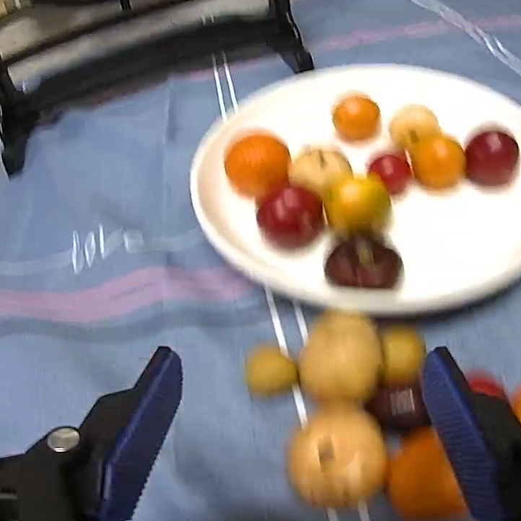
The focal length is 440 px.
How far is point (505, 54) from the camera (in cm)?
42.8
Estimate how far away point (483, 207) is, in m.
0.277
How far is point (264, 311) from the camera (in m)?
0.247
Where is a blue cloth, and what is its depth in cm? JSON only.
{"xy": [33, 292], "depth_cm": 26.8}
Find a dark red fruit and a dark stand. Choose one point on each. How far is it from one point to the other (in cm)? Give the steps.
Dark red fruit: pixel (290, 218), depth ≈ 24.7 cm
Dark stand: pixel (21, 110), depth ≈ 42.9 cm
Gap in the image plane ≈ 34.8 cm
Depth gap = 42.9 − 24.7 = 18.2 cm
Total distance = √(gap in the image plane² + depth gap²) = √(34.8² + 18.2²) = 39.3 cm
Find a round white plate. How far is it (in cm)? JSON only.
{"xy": [470, 240], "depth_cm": 26.0}
